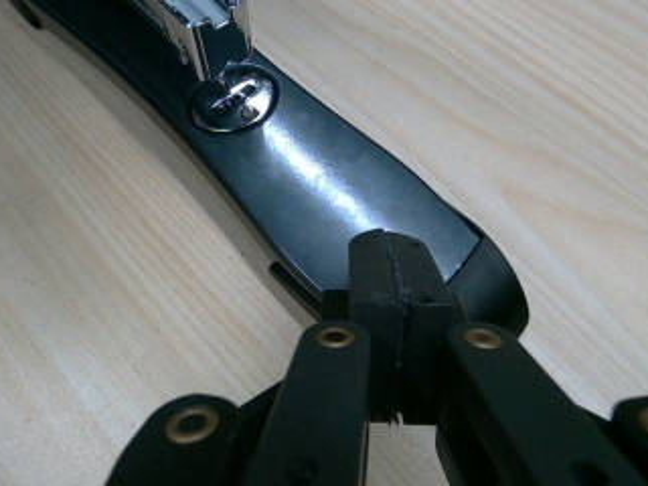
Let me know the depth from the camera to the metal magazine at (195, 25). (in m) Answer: 0.108
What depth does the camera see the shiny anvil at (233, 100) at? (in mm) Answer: 134
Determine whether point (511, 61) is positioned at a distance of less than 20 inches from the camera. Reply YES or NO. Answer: YES
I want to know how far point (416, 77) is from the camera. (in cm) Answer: 16.3
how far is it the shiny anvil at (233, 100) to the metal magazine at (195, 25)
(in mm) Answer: 28
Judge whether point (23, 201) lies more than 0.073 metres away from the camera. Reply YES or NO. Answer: YES
